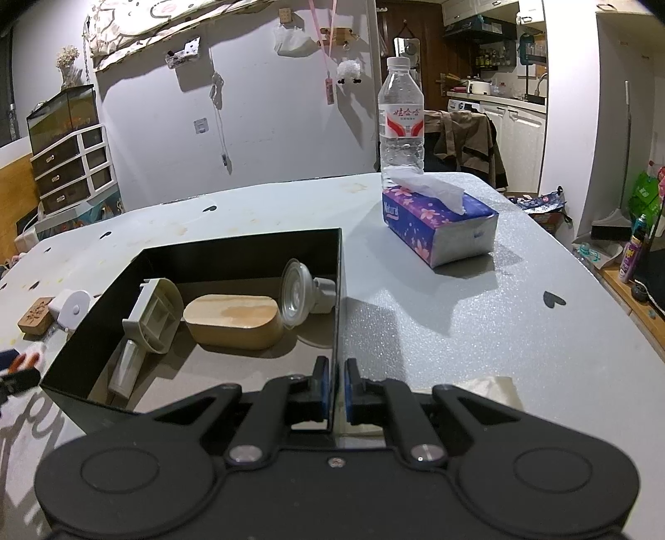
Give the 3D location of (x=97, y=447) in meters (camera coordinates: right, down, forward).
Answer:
(-0.049, 0.033, 0.042)

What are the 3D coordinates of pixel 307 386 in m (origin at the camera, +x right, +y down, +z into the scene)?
(-0.011, 0.034, 0.101)

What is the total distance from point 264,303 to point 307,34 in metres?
1.04

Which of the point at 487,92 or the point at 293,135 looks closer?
the point at 293,135

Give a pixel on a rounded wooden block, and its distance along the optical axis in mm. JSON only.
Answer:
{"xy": [235, 320], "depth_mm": 226}

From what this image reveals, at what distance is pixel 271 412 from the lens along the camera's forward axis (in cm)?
7.3

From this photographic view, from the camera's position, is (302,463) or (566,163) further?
(566,163)

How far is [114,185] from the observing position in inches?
40.26

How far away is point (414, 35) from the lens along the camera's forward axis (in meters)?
2.26

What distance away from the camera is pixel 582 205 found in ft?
3.73

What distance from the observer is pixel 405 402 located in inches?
3.12

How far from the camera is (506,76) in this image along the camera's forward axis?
2.02 metres

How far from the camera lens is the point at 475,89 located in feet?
6.53

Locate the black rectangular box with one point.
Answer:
(338,291)

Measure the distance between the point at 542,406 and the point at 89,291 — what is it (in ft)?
1.71

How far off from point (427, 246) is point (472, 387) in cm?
15.5

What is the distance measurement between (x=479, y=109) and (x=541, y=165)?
91.1 centimetres

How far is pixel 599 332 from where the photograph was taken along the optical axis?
0.21 metres

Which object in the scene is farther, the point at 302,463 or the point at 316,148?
the point at 316,148
